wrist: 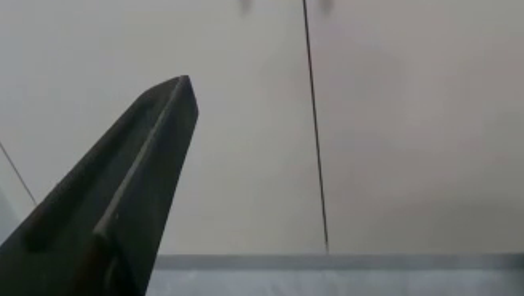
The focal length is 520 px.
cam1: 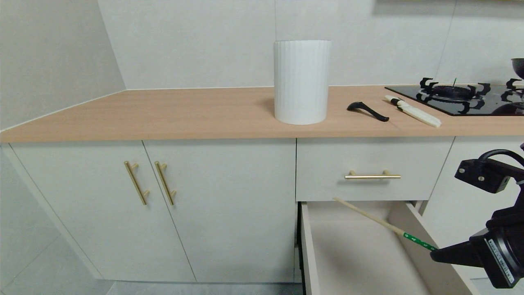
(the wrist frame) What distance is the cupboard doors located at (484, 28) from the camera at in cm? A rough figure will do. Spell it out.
Fifty centimetres
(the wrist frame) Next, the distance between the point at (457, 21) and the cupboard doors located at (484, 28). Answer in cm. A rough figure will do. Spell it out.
Three centimetres
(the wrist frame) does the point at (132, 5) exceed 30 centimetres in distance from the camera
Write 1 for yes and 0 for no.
1
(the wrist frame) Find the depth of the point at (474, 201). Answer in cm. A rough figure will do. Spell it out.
Sixty-eight centimetres
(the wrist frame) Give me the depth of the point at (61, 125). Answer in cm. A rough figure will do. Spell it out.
Sixty-seven centimetres
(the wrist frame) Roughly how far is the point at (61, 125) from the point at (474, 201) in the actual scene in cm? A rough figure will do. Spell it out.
Fifty-four centimetres
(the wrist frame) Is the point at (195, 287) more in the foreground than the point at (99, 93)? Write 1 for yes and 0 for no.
0
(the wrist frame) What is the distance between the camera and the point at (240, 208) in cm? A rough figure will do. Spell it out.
Seventy-four centimetres
